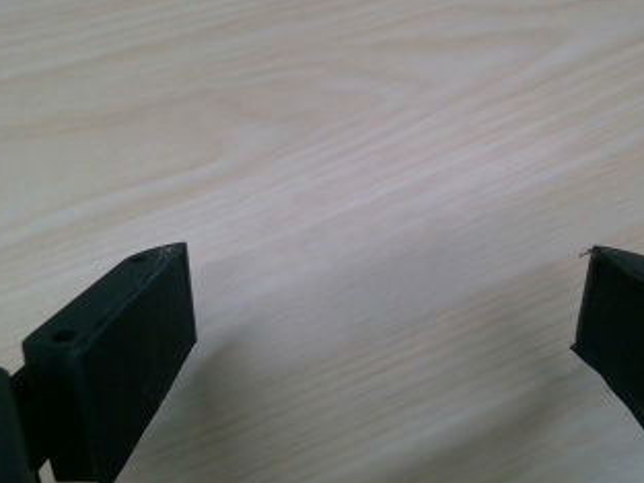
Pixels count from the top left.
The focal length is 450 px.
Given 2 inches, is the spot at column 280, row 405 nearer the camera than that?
No
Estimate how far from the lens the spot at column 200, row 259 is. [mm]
The depth is 119 millimetres.
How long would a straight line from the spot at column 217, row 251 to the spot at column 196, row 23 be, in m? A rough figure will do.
I get 0.10 metres.
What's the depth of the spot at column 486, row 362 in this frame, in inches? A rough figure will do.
Its depth is about 4 inches.
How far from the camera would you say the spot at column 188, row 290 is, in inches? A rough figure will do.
It's roughly 3 inches from the lens.
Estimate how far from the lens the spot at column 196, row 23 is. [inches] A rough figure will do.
It's about 6 inches away.
